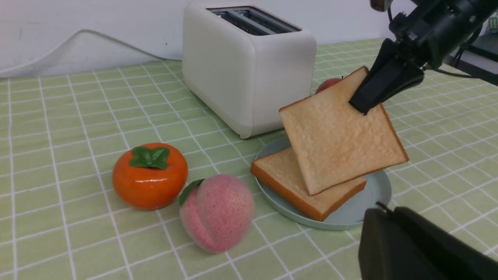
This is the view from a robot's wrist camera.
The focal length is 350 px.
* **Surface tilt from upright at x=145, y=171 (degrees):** 70 deg
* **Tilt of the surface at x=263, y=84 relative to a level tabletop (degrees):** 88 deg
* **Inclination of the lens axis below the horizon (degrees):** 34 deg
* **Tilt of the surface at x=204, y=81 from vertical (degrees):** 0 deg
